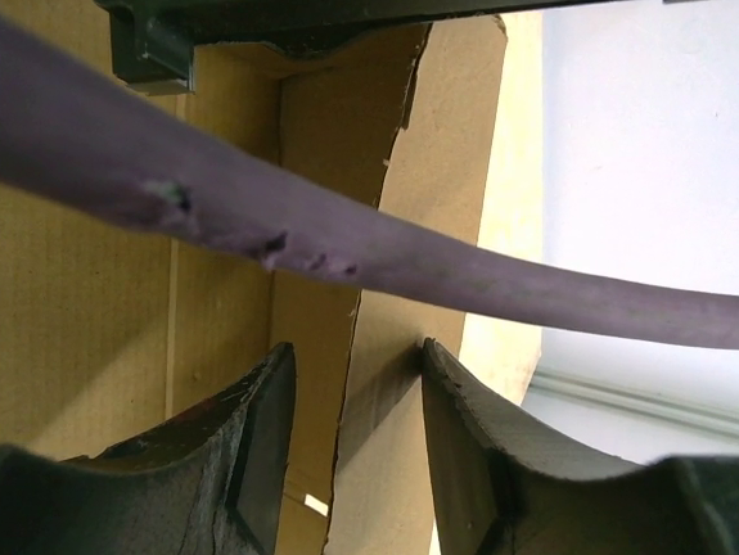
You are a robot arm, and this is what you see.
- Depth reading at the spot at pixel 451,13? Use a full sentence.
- The spot at pixel 451,13 is at a depth of 7.3 centimetres.
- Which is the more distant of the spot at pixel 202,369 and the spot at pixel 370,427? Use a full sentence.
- Between the spot at pixel 202,369 and the spot at pixel 370,427, the greater distance from the camera belongs to the spot at pixel 202,369.
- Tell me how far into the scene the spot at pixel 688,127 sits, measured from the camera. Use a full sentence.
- The spot at pixel 688,127 lies at roughly 50.1 centimetres from the camera.
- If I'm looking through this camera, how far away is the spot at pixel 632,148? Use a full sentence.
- As far as I can tell, the spot at pixel 632,148 is 53.8 centimetres from the camera.
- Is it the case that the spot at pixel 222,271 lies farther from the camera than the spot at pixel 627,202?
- no
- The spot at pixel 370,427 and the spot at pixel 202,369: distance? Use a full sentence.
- The distance separating the spot at pixel 370,427 and the spot at pixel 202,369 is roughly 7.6 centimetres.
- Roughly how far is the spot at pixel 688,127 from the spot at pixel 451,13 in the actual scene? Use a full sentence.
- The direct distance between the spot at pixel 688,127 and the spot at pixel 451,13 works out to 53.9 centimetres.
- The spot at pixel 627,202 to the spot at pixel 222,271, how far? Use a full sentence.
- Going straight from the spot at pixel 627,202 to the spot at pixel 222,271 covers 52.8 centimetres.
